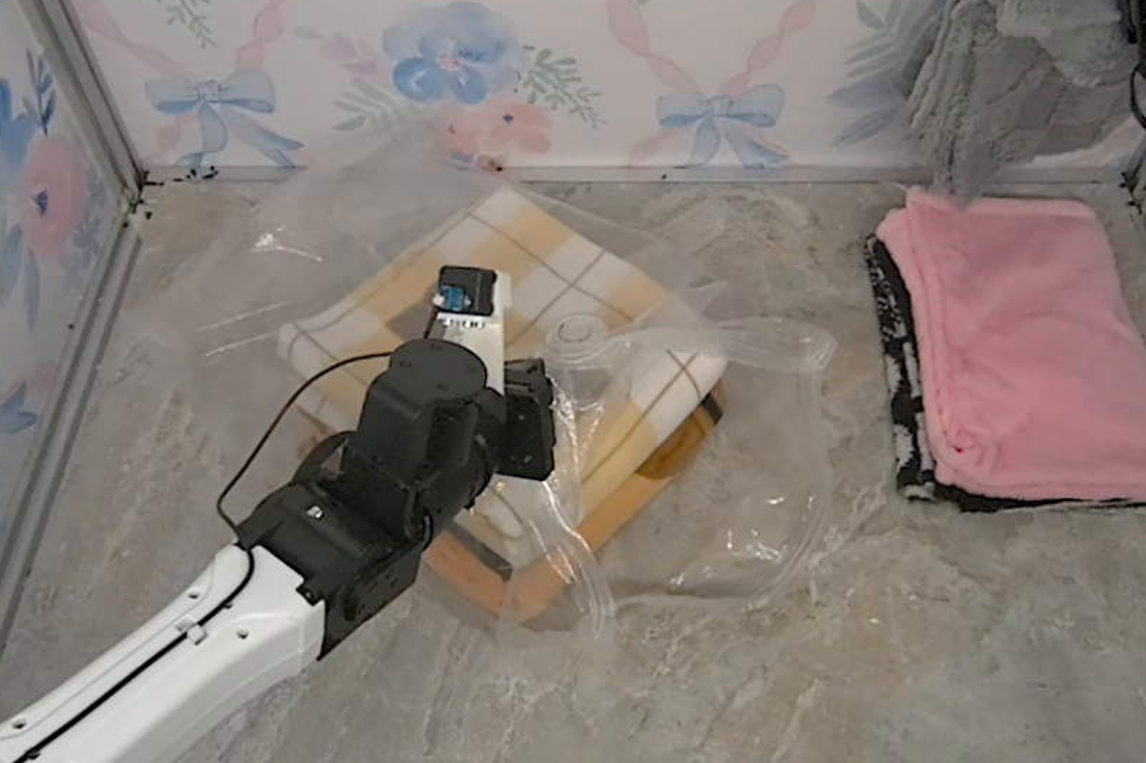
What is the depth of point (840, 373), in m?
1.066
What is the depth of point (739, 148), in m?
1.255
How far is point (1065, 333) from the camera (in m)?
1.020
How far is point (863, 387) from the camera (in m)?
1.058
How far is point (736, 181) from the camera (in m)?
1.248
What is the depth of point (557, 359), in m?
0.786
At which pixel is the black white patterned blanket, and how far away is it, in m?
(891, 296), 1.085 m
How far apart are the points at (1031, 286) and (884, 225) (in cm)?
15.5
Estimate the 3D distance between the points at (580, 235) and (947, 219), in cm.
38.8
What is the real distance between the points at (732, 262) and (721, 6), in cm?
27.2
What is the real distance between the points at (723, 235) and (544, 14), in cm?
31.0
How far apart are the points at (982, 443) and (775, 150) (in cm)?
45.6
